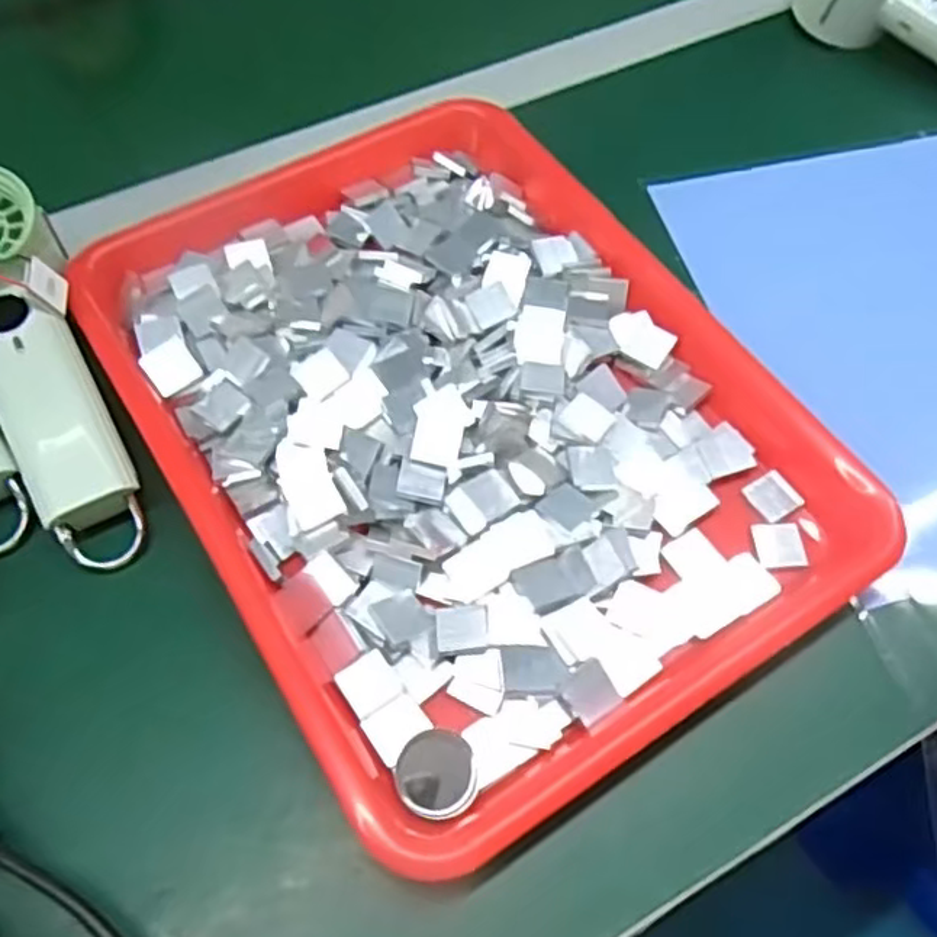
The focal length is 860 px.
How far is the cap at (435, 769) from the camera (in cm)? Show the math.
Opposite edges: (437, 728), (437, 821)
Physical size ≈ 3.4 cm
Size in pixels = 821 − 728 = 93 px
Depth = focal length × physical size / size in pixels = 860 × 3.4 / 93 = 31.4 cm
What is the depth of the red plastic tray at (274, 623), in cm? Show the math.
Opposite edges: (335, 141), (661, 735)
Physical size ≈ 30.9 cm
Size in pixels = √((661 − 335)² + (735 − 141)²) = 678 px
Depth = focal length × physical size / size in pixels = 860 × 30.9 / 678 = 39.2 cm
